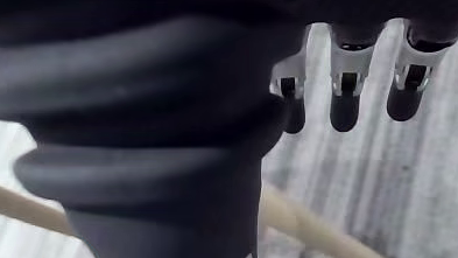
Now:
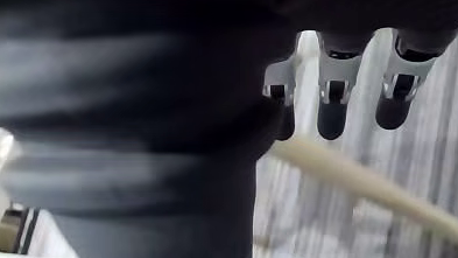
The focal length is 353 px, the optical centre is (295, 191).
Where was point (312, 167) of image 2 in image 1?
hidden
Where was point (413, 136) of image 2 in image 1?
[336, 152]
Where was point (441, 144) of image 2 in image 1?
[363, 163]
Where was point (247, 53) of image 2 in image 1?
on the gripper
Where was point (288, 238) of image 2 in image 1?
hidden
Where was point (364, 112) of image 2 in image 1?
hidden
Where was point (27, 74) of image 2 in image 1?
on the gripper
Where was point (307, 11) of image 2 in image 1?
on the gripper
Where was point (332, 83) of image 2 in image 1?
on the gripper
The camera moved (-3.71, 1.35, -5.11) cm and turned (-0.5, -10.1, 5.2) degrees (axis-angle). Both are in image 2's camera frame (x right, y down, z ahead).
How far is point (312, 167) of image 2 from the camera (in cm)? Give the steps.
Same point in image 1: hidden, so can't triangulate
Depth by eye ~ 25.1 cm
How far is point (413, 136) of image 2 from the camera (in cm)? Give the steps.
Same point in image 1: (336, 152)
Lens distortion: small
With the camera's turn undone = (336, 152) rotated by (0.5, 10.1, -5.2) degrees = (397, 141)
Parallax in x = 397 - 413 = -16 px
Pixels from centre = 397 - 295 = 102 px
Depth = (focal length * move right - pixels from centre * move ahead) / parallax = (353 * (-3.71) - 102 * (-5.11)) / (-16) = (-1309.63 - (-521.22)) / (-16) = -788.41 / (-16) = 49.3 cm
